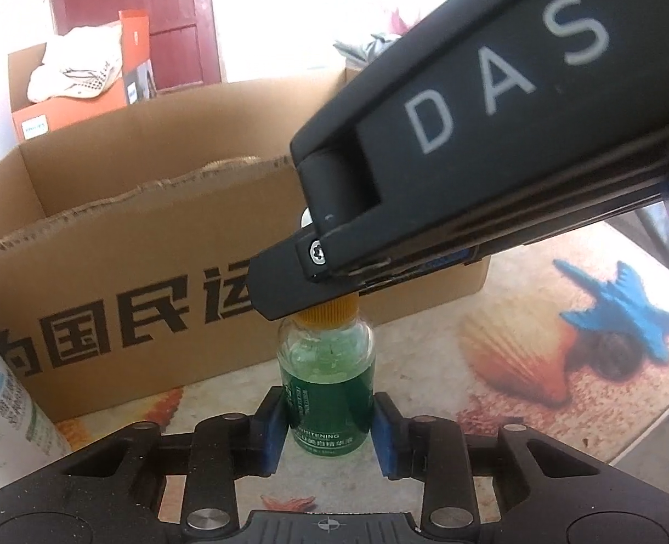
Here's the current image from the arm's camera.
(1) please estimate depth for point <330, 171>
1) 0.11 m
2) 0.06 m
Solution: 2
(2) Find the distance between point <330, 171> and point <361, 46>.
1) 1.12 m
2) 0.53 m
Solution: 1
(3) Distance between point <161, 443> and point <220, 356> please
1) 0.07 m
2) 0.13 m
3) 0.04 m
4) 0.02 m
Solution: 2
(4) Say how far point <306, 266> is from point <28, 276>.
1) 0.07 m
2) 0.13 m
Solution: 2
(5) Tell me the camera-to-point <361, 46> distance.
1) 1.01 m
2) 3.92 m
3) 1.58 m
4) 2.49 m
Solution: 1
